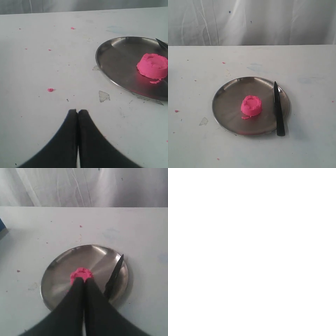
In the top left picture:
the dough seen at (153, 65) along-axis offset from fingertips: 26.6 cm
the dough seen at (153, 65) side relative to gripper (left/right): right
